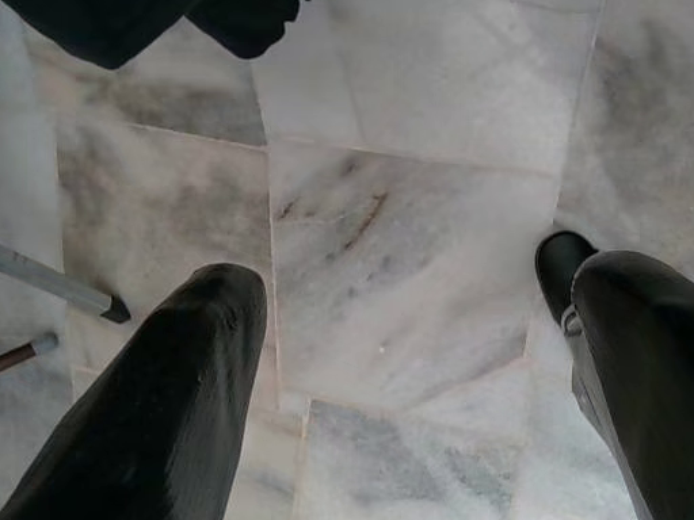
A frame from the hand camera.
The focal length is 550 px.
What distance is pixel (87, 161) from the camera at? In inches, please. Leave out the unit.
29.8

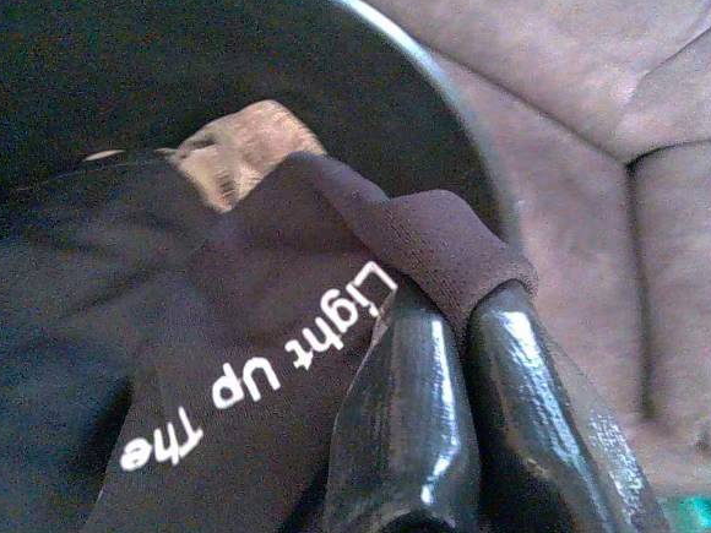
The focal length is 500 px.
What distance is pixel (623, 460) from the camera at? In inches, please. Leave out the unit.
2.3

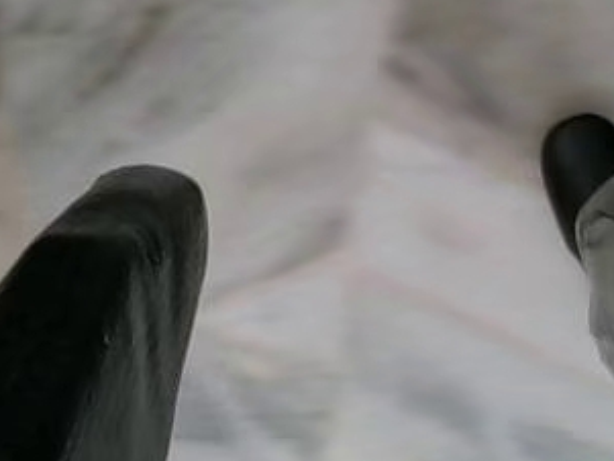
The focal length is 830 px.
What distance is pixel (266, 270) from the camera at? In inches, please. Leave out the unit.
27.3

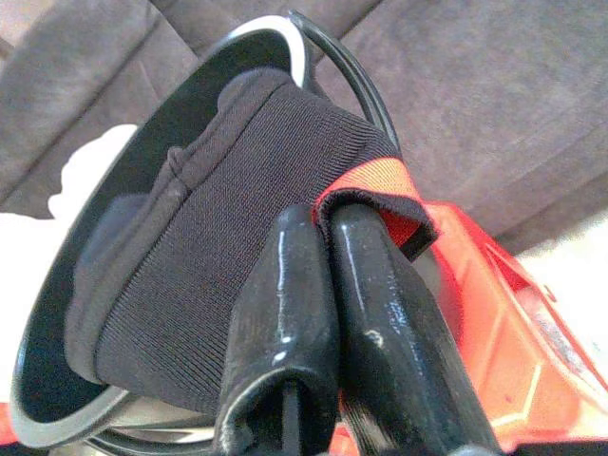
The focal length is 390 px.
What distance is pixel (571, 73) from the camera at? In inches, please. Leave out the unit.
17.2

